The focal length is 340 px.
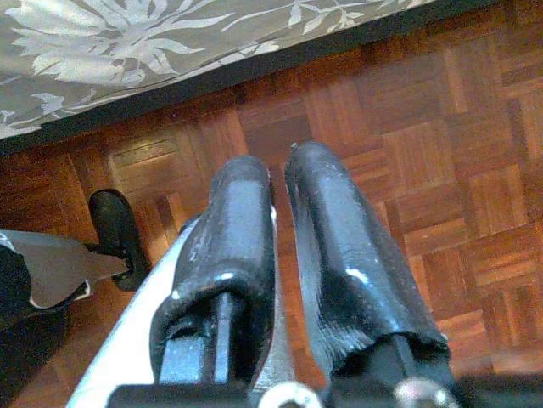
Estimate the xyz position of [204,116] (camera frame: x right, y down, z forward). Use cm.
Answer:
(-12.5, -16.3, 65.9)

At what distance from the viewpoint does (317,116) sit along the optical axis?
0.67 m

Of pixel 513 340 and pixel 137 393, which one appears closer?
pixel 137 393

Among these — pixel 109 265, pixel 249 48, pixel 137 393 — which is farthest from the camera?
pixel 109 265

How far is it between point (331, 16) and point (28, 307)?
49.3 cm

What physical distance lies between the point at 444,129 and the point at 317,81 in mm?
278

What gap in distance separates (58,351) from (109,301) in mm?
153

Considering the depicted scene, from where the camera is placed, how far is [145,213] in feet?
2.22

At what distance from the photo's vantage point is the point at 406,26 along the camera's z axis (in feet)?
2.08

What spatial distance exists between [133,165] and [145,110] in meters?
0.11

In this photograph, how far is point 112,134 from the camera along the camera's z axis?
25.85 inches

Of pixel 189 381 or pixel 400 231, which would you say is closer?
pixel 189 381

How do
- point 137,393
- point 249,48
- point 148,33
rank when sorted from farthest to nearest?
point 249,48 > point 148,33 > point 137,393

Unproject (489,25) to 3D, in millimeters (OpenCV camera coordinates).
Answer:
(444, -351, 671)

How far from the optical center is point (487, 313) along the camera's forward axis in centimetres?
75.5

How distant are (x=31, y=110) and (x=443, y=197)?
74.6cm

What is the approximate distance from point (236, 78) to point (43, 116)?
31.7cm

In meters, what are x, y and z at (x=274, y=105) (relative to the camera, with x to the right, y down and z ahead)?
(0.012, -0.185, 0.664)

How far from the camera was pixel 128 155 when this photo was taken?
66.1cm

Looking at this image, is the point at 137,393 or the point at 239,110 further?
the point at 239,110

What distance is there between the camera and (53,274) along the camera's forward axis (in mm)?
383

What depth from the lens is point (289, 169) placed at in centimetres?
8.9

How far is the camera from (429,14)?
2.061 ft
